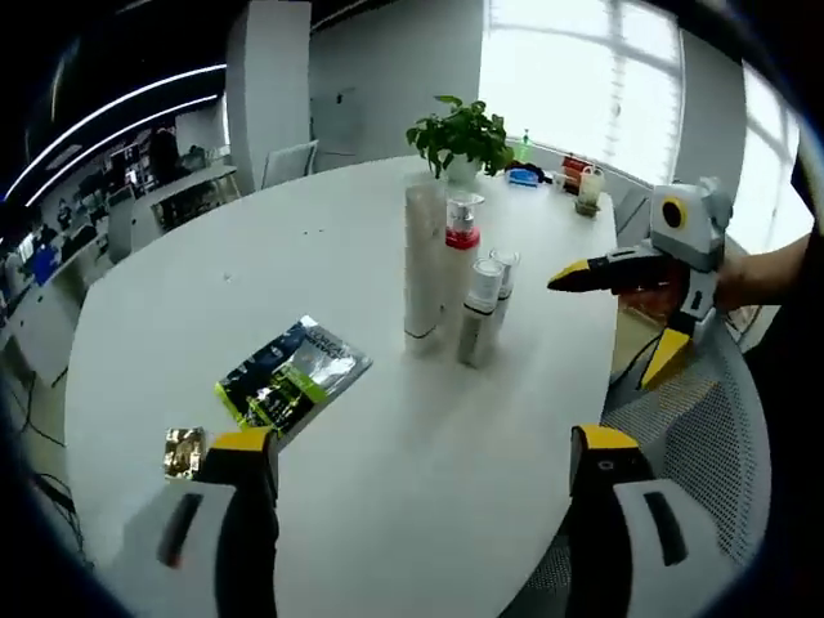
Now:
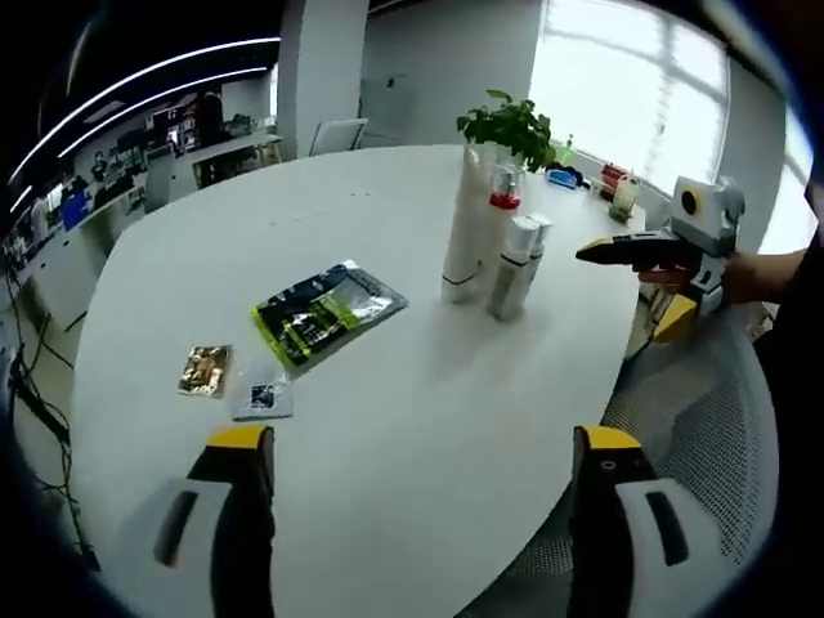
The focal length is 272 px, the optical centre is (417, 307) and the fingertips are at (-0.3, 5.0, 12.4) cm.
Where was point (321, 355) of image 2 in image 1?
[290, 434]
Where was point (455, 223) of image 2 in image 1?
[408, 278]
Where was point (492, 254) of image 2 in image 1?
[454, 299]
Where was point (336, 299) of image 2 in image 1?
[297, 368]
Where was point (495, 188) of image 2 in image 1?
[449, 225]
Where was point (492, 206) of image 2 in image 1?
[448, 248]
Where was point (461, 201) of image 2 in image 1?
[412, 254]
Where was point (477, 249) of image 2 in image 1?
[437, 294]
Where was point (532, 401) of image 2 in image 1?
[514, 450]
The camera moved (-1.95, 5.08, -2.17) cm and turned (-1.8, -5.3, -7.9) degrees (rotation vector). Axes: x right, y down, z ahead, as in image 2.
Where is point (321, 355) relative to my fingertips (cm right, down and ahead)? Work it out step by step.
Same point in image 1: (290, 434)
Lens distortion: too large to triangulate
Depth by eye ≈ 25.8 cm
Right of the camera ≈ -9.6 cm
Down from the camera ≈ 4.9 cm
Offset = (right, down, depth) − fingertips = (-9.6, 4.9, 25.8) − (-0.3, 5.0, 12.4) = (-9.3, -0.1, 13.4) cm
Between the fingers? no
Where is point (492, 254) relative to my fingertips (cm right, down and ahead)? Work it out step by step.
Same point in image 1: (454, 299)
Lens distortion: small
Without the rotation = (454, 299) rotated by (1.8, 5.3, 7.9) degrees = (481, 297)
Disparity in y = 297 − 254 = 43 px
Pixels from centre = 297 − 307 = -10 px
Depth = (focal length × move down − pixels from centre × move ahead) / disparity = (272 × 5.08 − (-10) × (-2.17)) / 43 = (1381.76 − 21.7) / 43 = 1360.06 / 43 = 31.6 cm
Right of the camera ≈ 9.1 cm
Down from the camera ≈ -6.5 cm
Offset = (right, down, depth) − fingertips = (9.1, -6.5, 31.6) − (-0.3, 5.0, 12.4) = (9.4, -11.5, 19.2) cm
Between the fingers? no
